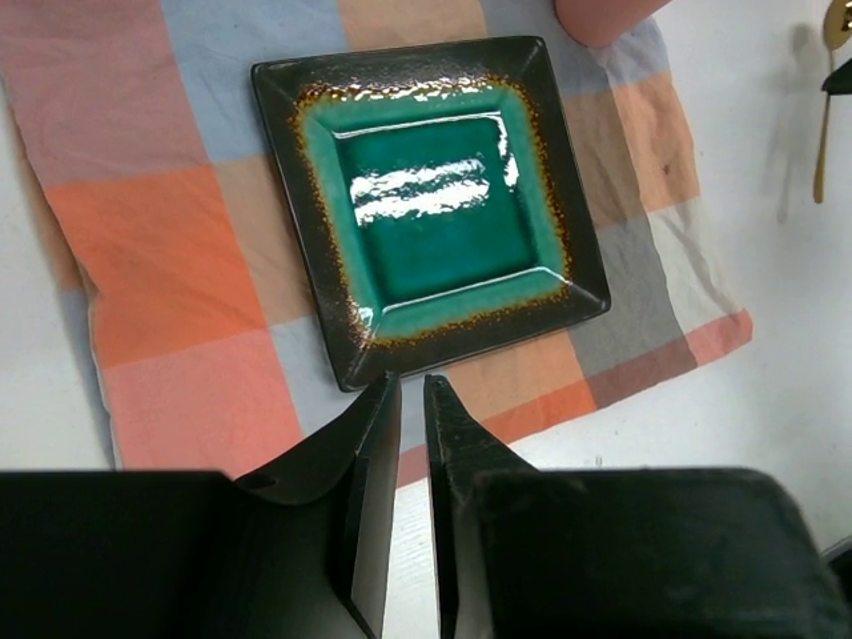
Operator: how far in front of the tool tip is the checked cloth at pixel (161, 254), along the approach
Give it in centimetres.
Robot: Roughly 13.9 cm.
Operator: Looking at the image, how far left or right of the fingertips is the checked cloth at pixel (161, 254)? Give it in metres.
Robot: Roughly 0.148 m to the left for the checked cloth at pixel (161, 254).
